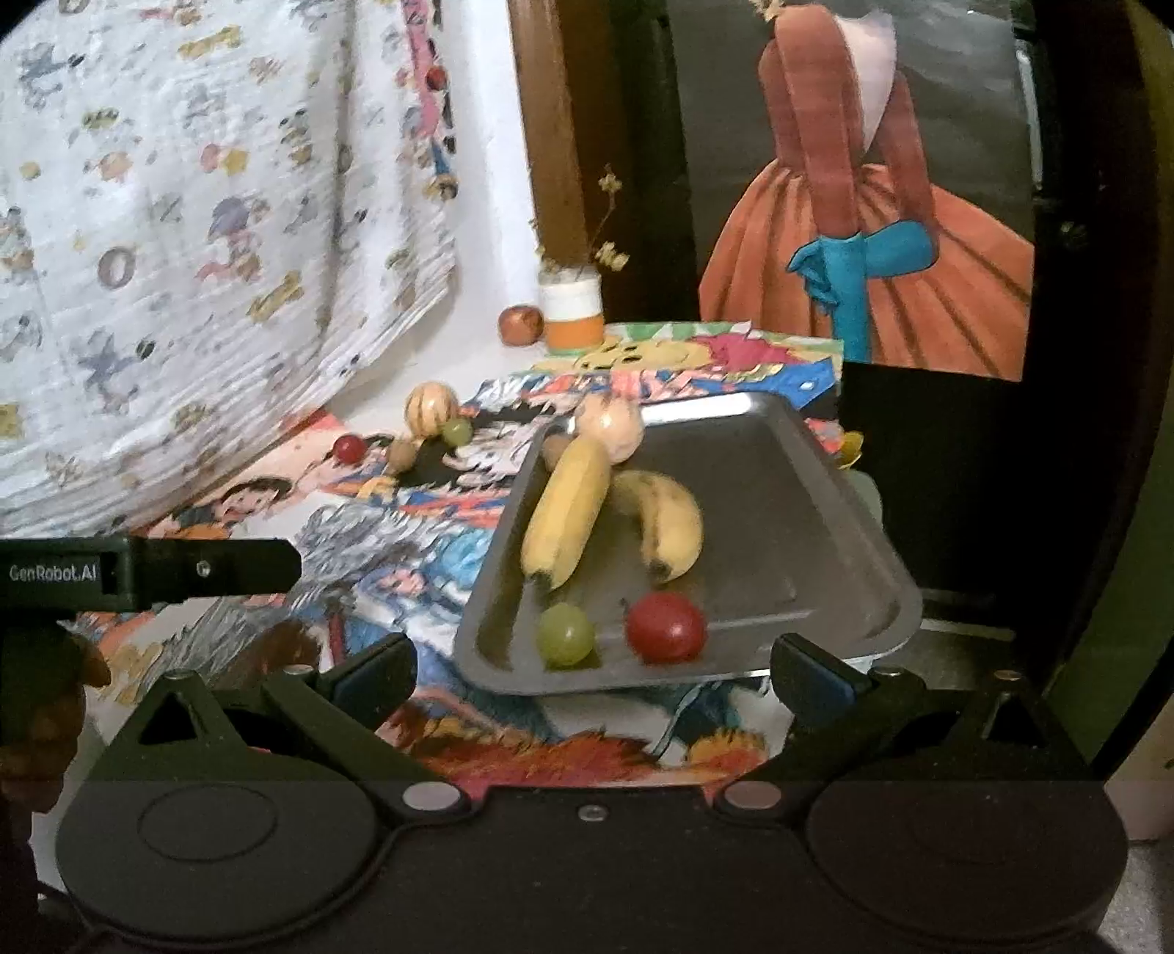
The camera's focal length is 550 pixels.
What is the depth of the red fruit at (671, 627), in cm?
22.4
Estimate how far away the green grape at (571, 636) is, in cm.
23.3
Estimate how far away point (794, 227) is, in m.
0.78
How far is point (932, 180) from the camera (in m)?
0.63
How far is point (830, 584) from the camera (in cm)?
24.4
